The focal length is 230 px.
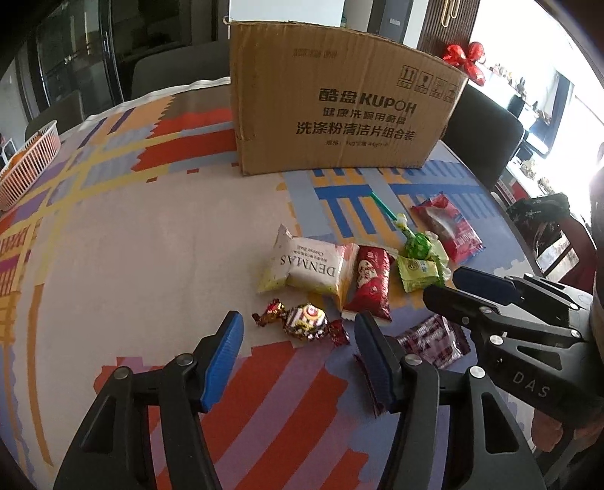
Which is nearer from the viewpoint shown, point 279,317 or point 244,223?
point 279,317

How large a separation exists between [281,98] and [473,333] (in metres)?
0.204

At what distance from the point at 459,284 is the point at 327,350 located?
0.374 ft

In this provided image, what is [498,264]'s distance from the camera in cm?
19.3

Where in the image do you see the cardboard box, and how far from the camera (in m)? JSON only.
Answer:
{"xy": [340, 102], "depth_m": 0.164}

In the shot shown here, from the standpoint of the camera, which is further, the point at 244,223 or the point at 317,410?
the point at 244,223

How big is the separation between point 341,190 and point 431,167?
16.7cm

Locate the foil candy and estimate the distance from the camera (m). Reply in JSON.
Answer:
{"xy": [304, 320], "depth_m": 0.131}

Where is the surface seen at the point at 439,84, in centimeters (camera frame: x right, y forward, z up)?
(13.7, 14.8, 16.8)

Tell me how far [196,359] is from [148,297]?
0.098m

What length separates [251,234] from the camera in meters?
0.182

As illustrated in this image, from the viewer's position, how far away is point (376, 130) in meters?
0.197

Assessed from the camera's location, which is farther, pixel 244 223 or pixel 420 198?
pixel 420 198

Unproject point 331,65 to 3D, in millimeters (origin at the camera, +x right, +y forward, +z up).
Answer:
(25, 131, 146)

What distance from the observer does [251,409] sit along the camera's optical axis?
4.52 inches

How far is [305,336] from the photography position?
0.129 meters

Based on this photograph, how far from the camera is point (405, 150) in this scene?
22.8 centimetres

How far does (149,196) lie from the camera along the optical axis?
19.7cm

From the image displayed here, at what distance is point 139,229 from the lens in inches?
6.89
